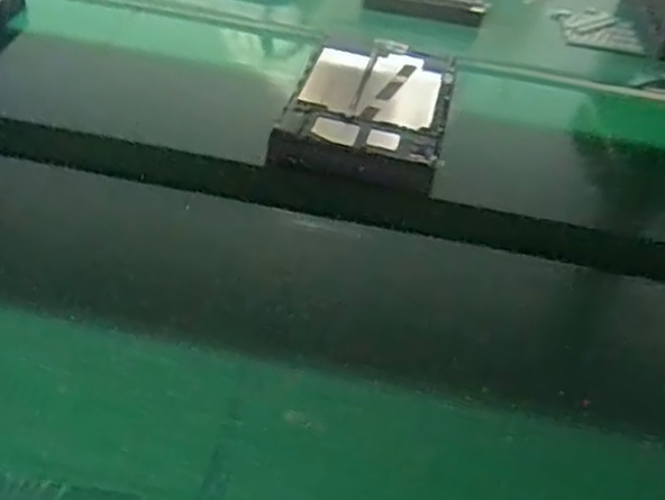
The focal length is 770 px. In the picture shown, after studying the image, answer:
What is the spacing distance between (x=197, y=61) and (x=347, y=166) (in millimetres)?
438

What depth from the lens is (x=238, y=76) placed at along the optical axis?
1078mm

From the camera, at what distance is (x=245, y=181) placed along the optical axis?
709 mm

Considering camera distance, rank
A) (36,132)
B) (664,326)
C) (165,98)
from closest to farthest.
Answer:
(36,132)
(664,326)
(165,98)

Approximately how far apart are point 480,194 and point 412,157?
66.6 cm

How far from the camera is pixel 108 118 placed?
1004mm

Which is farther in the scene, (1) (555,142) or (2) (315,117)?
(1) (555,142)

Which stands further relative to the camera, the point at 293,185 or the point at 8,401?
the point at 293,185

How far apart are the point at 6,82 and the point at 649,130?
86.7cm

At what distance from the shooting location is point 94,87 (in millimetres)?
977

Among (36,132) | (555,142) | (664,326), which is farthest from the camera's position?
(555,142)

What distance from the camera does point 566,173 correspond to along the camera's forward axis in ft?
3.985

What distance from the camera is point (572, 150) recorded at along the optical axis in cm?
120.9

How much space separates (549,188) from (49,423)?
95.4cm

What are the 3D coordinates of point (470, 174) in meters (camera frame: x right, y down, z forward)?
(0.235, -0.129, 1.338)

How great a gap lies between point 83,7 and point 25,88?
126 mm

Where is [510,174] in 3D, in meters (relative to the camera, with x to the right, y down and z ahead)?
(0.292, -0.124, 1.288)

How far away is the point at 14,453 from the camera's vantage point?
0.433m

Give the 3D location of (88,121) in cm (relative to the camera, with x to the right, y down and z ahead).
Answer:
(-32.0, -16.8, 99.3)

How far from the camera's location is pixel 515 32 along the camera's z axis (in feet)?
3.648

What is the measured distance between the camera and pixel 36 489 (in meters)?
0.416

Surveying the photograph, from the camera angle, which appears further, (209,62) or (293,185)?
(209,62)

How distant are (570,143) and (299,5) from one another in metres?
0.467
